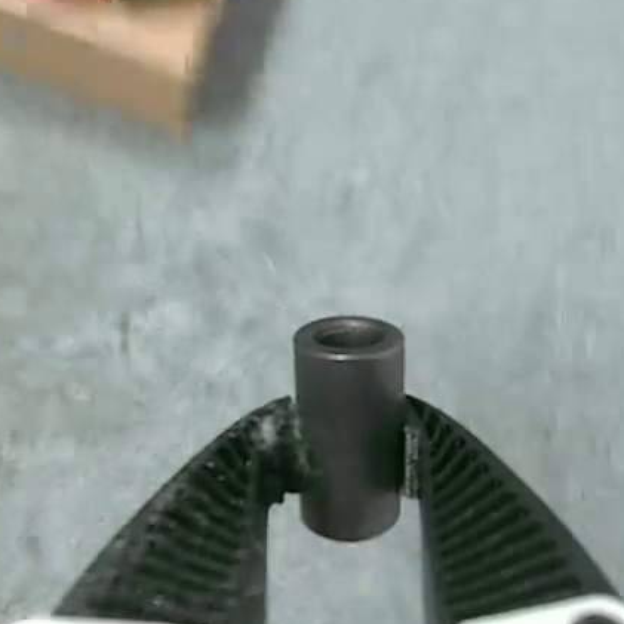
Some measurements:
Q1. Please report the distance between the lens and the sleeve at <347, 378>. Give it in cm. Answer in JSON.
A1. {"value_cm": 10.6}

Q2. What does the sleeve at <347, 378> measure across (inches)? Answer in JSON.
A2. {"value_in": 0.7}

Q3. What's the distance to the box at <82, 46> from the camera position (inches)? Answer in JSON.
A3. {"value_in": 8.9}

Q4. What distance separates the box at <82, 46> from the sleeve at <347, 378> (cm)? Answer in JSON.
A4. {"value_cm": 18.5}

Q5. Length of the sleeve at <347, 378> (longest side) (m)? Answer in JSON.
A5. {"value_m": 0.039}

